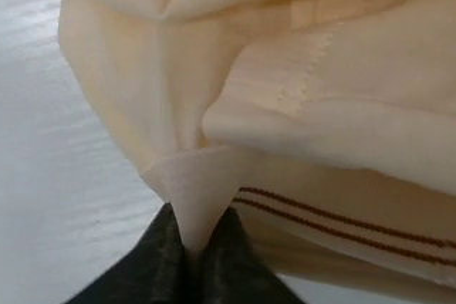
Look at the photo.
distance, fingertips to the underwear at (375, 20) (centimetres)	6.7
